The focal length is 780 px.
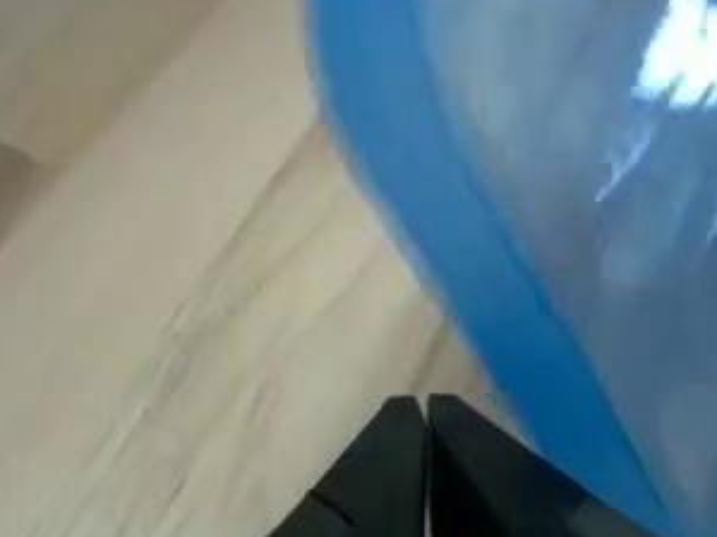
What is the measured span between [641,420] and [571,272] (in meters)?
0.040

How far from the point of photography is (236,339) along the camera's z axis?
7.08 inches

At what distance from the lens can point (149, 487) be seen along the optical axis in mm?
160

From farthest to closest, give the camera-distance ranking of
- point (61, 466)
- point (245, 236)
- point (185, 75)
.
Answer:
point (185, 75)
point (245, 236)
point (61, 466)

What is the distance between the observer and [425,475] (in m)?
0.080

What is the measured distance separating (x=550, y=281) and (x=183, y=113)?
0.107 metres

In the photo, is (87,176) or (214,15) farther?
(214,15)

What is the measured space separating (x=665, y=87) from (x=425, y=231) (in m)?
0.093

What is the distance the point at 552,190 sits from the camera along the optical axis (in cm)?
20.6

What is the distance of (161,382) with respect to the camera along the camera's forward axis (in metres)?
0.172

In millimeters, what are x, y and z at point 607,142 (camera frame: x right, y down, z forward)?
(69, -35, 218)

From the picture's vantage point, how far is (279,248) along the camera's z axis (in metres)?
0.194

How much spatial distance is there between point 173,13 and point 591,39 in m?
0.126

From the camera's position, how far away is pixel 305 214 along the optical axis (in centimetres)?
20.0

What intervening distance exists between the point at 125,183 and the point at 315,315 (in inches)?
2.38

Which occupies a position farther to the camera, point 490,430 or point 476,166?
point 476,166

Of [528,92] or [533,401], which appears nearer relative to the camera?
[533,401]

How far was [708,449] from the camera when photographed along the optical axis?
0.173m

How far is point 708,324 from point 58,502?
0.155m

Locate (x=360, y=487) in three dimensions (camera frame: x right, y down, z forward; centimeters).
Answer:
(0.0, 2.2, 7.6)

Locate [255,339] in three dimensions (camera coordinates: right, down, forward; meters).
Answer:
(-0.024, 0.017, 0.180)

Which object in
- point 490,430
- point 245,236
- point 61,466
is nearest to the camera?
point 490,430

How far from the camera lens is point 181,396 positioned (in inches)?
6.73
